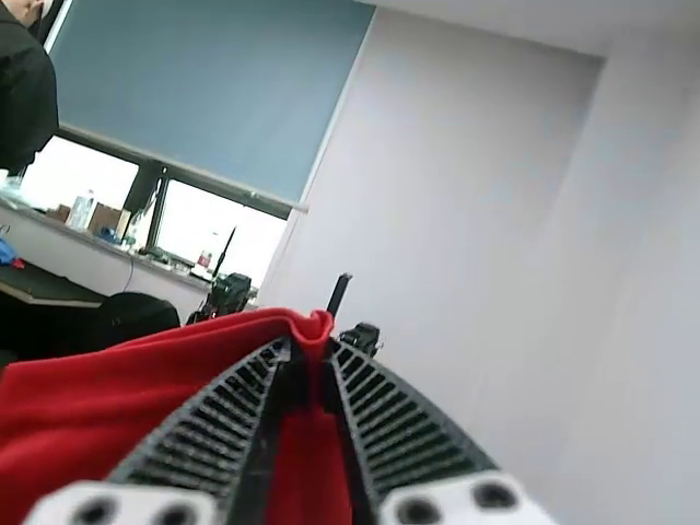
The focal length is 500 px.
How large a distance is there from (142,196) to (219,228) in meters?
0.362

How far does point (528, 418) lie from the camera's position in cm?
156.3

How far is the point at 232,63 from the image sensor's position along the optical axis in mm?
2073

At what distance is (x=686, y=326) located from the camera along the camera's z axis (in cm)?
121.4

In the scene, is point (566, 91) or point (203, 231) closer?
point (566, 91)

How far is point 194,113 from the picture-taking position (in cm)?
207.1

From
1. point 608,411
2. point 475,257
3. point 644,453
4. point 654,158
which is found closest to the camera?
point 644,453

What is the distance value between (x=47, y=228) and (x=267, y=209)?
93.2cm

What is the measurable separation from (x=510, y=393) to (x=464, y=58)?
1.238 meters

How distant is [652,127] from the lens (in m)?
1.581

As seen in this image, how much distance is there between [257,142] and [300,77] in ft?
1.041

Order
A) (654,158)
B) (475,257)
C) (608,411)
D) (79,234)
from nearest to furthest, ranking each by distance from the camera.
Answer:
(608,411) → (654,158) → (475,257) → (79,234)

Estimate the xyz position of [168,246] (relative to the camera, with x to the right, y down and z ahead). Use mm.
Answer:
(-736, -39, 2099)

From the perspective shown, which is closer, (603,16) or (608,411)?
(608,411)

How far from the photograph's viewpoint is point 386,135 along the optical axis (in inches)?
75.68

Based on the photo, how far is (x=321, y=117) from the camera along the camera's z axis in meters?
1.978

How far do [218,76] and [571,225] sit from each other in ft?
4.905

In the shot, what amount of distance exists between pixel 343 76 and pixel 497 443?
146.1cm

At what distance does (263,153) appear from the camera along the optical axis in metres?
1.998

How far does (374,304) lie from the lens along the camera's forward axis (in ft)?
6.087

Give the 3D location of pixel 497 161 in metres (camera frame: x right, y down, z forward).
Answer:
(0.562, -0.347, 1.826)

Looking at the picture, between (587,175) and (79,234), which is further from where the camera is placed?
(79,234)

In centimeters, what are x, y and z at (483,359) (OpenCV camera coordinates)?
(48.9, 36.1, 173.8)
